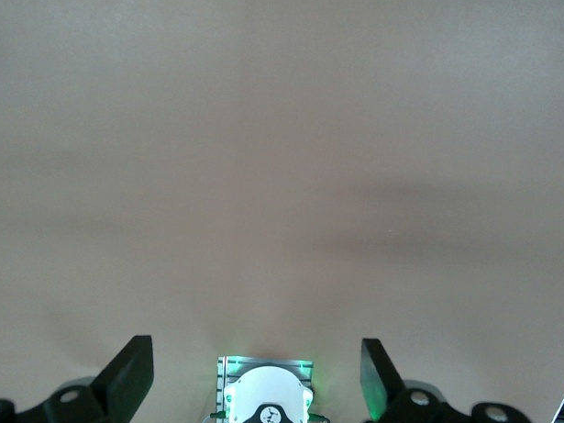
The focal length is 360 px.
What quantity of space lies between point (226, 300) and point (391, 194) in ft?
1.174

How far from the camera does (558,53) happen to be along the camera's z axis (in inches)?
21.07

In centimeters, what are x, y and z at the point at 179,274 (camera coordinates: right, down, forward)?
(-18.8, 11.6, 64.8)

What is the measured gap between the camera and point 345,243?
63.3cm

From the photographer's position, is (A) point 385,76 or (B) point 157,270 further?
(B) point 157,270

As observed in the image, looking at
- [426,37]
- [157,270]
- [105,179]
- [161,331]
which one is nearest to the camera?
[426,37]

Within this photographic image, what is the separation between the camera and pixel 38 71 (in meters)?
0.530

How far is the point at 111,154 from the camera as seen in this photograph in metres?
0.573

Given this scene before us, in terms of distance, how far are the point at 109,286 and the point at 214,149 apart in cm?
32.9

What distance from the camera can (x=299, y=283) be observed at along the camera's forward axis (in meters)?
0.658

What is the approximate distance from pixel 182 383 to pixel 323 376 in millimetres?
295

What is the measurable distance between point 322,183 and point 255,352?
1.215ft

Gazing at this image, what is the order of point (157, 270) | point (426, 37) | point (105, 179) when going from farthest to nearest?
point (157, 270), point (105, 179), point (426, 37)

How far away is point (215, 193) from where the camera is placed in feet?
1.960

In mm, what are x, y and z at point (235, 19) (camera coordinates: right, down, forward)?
(-67, -277, 512)

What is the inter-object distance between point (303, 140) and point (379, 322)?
1.265ft

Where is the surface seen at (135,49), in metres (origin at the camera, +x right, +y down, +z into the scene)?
(-0.216, -0.239, 0.522)

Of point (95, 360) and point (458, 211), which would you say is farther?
point (95, 360)

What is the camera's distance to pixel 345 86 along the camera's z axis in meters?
0.546

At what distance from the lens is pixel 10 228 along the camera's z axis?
61.2 cm

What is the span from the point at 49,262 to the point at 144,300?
7.03 inches

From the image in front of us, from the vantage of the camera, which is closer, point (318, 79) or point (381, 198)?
point (318, 79)

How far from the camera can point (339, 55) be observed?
53.1 cm
